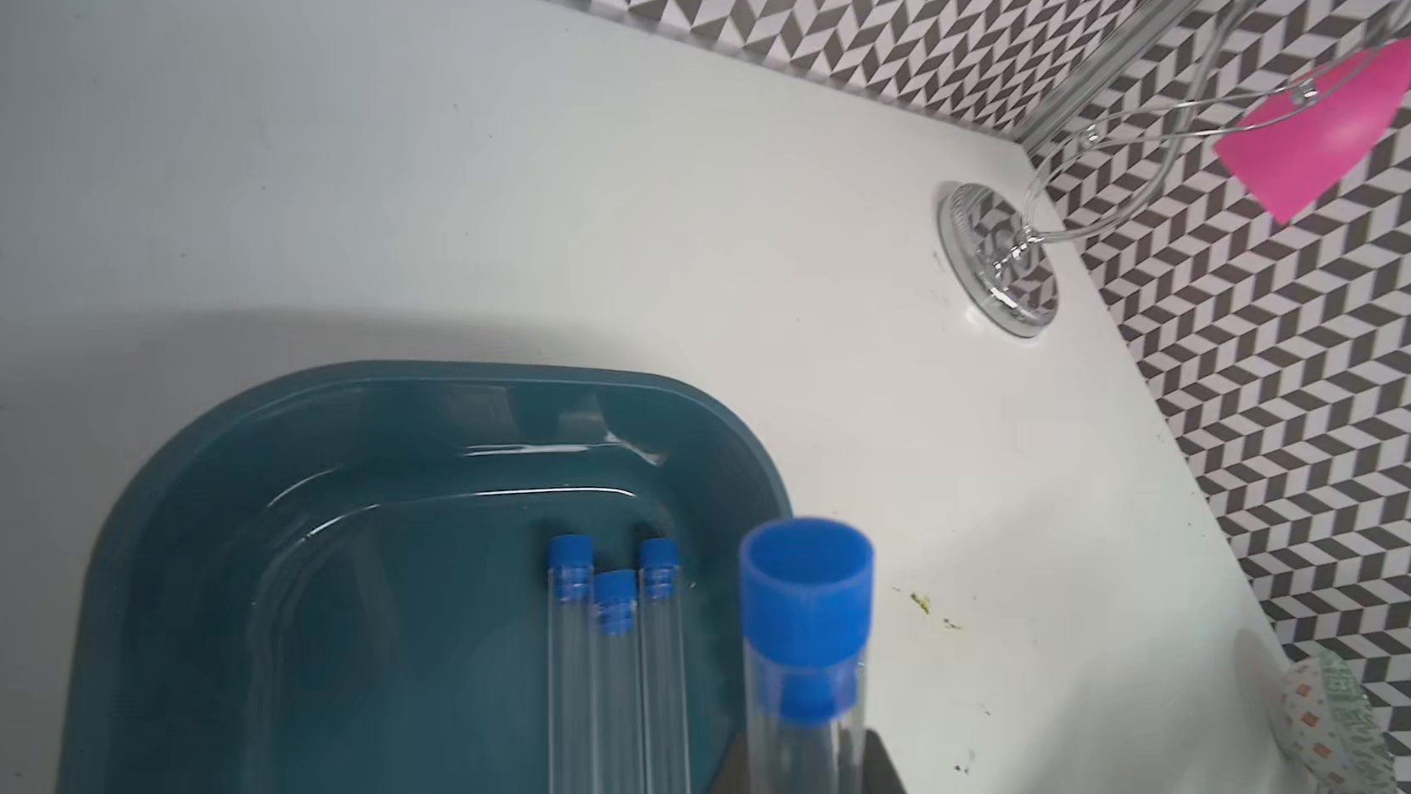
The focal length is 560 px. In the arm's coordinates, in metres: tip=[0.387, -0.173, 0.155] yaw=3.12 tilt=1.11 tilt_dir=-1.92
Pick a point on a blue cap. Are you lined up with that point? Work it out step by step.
Blue cap: pixel (615, 585)
Where the gripper would land if lowered vertically: (558, 764)
Offset right in the image ≈ 0.008 m
Offset up in the image ≈ 0.056 m
Image right, in the arm's axes = (cos(yaw), sin(yaw)) = (cos(3.12), sin(3.12)) = (-1.000, 0.022)
Image up, in the arm's axes = (-sin(yaw), cos(yaw)) = (-0.022, -1.000)
Move = offset right × image right + offset up × image up = 0.008 × (-1.000, 0.022) + 0.056 × (-0.022, -1.000) = (-0.009, -0.056) m
Goal = tip + move = (0.387, -0.173) + (-0.009, -0.056) = (0.378, -0.229) m
Distance to move = √((-0.009)² + (-0.056)²) = 0.057 m
Lined up (within 0.02 m)? 0.057 ≥ 0.02, so no
